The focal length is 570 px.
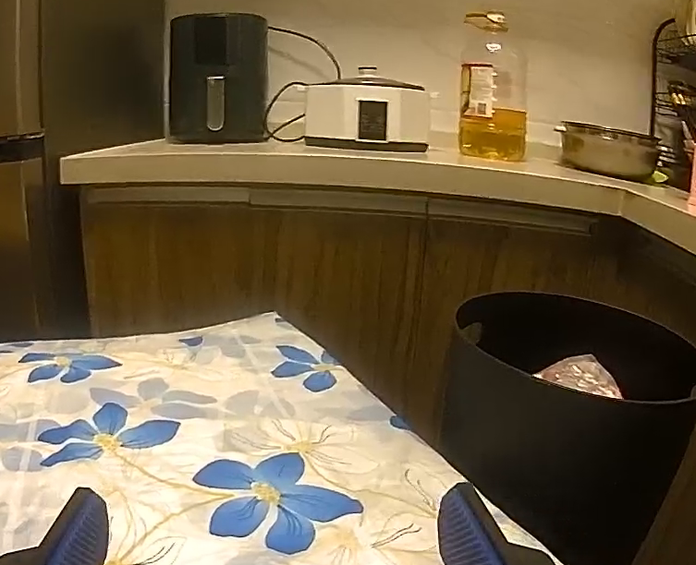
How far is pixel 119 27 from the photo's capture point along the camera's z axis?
110.5cm

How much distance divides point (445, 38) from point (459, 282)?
74.7 cm

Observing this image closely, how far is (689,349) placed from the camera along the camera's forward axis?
1.434 ft

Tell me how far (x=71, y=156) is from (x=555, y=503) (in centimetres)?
92.9

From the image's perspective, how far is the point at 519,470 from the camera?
367 mm

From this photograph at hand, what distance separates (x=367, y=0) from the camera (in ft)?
4.419

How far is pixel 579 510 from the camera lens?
0.354m

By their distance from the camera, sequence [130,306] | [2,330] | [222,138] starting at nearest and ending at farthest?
[2,330] → [130,306] → [222,138]

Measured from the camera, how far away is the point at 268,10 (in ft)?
4.444

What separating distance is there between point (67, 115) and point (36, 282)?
31.8 centimetres

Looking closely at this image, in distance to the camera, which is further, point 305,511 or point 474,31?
point 474,31

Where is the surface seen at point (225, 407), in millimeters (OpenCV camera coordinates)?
(-97, 99, 439)

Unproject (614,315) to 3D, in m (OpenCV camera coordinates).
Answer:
(0.261, 0.025, 0.514)

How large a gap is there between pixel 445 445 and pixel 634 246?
0.645 m

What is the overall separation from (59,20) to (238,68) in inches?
17.13

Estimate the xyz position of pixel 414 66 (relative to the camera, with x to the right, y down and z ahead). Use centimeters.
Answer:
(18.1, -55.6, 138.7)

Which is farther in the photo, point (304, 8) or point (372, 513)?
point (304, 8)

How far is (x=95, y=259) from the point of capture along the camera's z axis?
3.216 feet

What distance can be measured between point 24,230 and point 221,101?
1.683ft

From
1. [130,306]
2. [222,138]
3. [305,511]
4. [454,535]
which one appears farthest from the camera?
[222,138]

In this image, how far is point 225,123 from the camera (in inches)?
46.12

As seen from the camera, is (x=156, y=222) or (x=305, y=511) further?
(x=156, y=222)

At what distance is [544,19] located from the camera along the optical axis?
1.342 metres
